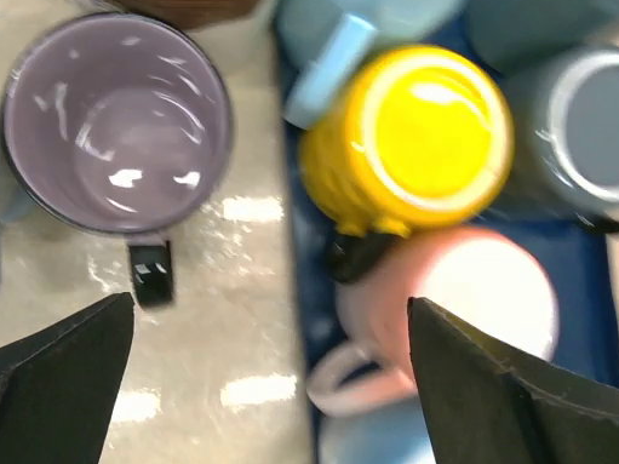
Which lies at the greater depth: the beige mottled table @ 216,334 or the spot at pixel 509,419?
the beige mottled table @ 216,334
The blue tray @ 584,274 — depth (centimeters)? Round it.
around 33cm
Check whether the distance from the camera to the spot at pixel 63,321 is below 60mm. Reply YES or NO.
NO
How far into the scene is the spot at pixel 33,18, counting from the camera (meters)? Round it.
around 0.25m
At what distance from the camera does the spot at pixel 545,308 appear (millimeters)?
around 220mm
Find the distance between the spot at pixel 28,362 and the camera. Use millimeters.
around 88mm
